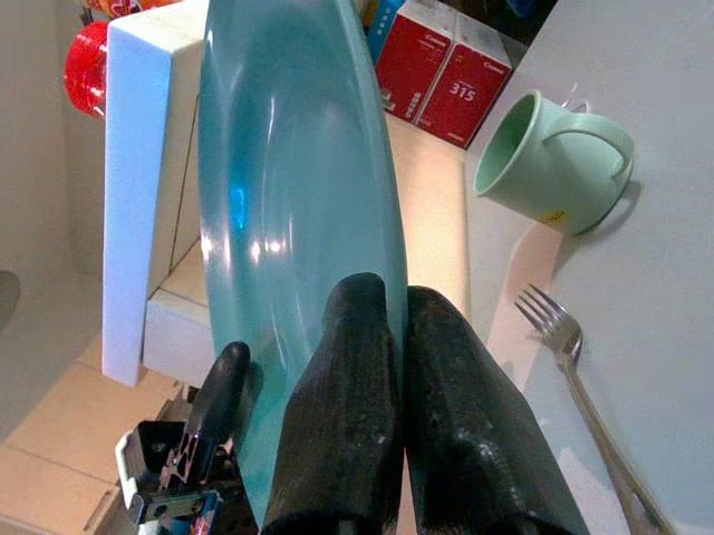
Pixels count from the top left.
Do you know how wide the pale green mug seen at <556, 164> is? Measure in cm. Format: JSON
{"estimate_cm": 7.4}

